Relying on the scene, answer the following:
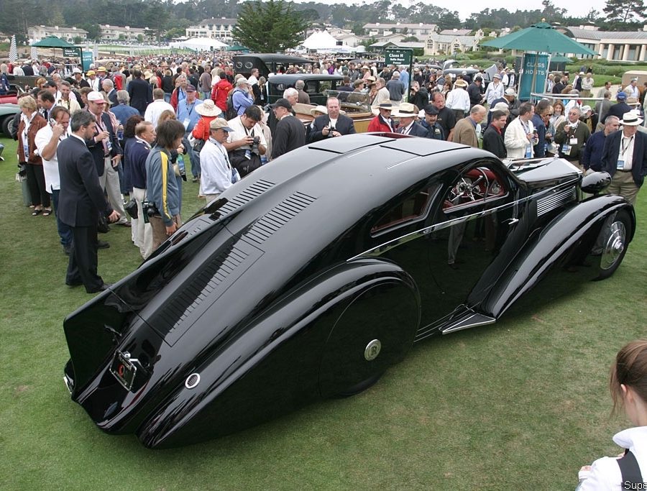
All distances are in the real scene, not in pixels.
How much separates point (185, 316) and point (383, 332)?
54.7 inches

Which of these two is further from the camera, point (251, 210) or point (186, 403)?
point (251, 210)

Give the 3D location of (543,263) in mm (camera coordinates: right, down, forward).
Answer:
(2044, 167, 4949)

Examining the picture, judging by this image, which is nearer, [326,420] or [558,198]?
[326,420]

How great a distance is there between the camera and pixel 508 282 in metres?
4.86

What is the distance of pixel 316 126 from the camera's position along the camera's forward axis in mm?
8023

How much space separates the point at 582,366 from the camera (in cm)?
445

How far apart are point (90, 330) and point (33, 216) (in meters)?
5.56

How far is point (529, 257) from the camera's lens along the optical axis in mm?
4945

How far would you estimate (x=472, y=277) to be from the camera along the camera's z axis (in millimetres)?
4758

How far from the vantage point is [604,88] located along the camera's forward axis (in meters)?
15.3

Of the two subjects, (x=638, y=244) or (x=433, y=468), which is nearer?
(x=433, y=468)

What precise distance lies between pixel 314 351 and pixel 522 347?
222 cm

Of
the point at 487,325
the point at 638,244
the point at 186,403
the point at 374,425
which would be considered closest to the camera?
the point at 186,403

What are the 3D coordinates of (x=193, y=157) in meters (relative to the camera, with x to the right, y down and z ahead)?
(-2.41, -1.64, 9.87)

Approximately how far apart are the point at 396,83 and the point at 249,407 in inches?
557

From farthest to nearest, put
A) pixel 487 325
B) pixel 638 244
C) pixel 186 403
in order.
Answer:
pixel 638 244
pixel 487 325
pixel 186 403

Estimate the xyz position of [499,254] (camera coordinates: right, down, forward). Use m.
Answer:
(1.63, 0.08, 4.93)

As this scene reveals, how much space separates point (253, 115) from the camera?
699 cm

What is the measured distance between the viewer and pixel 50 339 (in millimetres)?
4836

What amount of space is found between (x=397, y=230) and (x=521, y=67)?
47.1 ft

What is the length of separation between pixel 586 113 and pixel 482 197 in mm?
6839

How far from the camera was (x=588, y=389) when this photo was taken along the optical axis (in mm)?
4145
